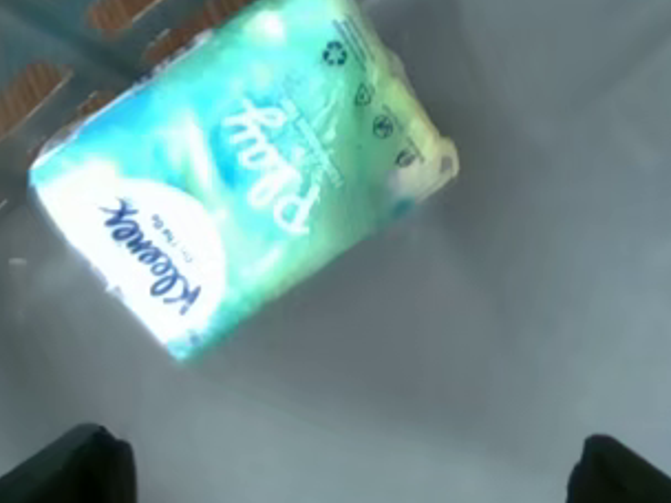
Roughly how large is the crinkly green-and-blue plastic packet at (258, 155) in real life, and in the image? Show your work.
Physical size: about 7.3 cm
Endpoints: (96, 265), (398, 61)
Size in pixels = sqrt((398 - 96)^2 + (265 - 61)^2) = 364 px
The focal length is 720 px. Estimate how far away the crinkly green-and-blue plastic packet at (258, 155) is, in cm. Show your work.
Distance = focal length * physical size / size in pixels = 720 * 7.3 / 364 = 14.4 cm
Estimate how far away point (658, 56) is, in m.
0.167
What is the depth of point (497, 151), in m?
0.172
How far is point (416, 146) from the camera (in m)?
0.146
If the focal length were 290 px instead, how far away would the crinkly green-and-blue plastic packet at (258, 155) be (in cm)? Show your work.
Distance = focal length * physical size / size in pixels = 290 * 7.3 / 364 = 5.8 cm
